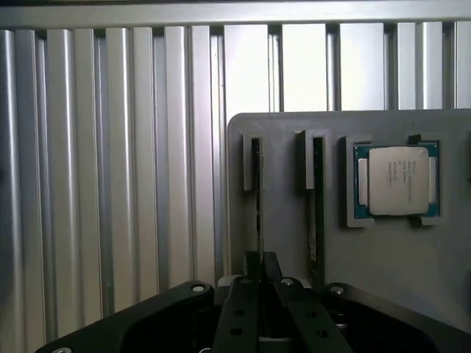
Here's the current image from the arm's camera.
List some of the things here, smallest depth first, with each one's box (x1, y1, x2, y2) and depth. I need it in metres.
silver CPU processor: [358, 146, 431, 215], 0.176 m
gray plastic tray: [228, 110, 471, 332], 0.191 m

